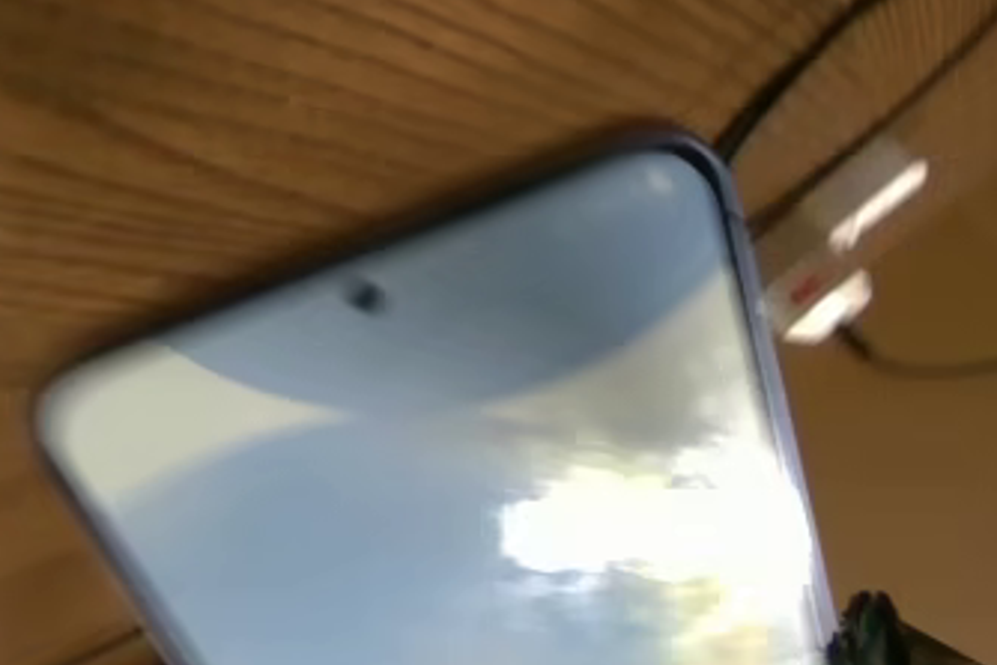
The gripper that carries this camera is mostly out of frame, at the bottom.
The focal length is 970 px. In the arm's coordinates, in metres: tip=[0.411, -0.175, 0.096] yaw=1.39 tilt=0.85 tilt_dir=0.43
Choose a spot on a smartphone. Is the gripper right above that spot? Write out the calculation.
Smartphone: pixel (473, 517)
Spot straight below the gripper: (262, 466)
Offset right in the picture: about 0.018 m
Offset up in the picture: about -0.008 m
Picture right, in the arm's axes = (cos(yaw), sin(yaw)) = (cos(1.39), sin(1.39)) = (0.180, 0.984)
Picture up, in the arm's axes = (-sin(yaw), cos(yaw)) = (-0.984, 0.180)
Move = offset right * picture right + offset up * picture up = 0.018 * (0.180, 0.984) + (-0.008) * (-0.984, 0.180) = (0.011, 0.016) m
Goal = tip + move = (0.411, -0.175) + (0.011, 0.016) = (0.422, -0.159) m
Length of the move = sqrt(0.011^2 + 0.016^2) = 0.019 m
Lined up (within 0.02 m)? 0.019 < 0.02, so yes
